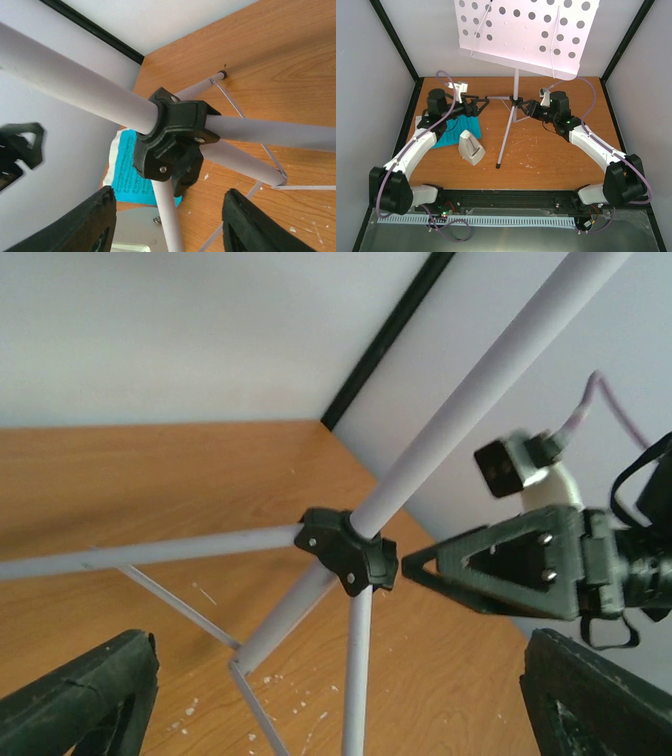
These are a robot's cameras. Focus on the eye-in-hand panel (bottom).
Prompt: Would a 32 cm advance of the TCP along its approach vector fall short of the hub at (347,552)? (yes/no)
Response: No

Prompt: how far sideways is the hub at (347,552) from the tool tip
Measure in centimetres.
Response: Right 0.5 cm

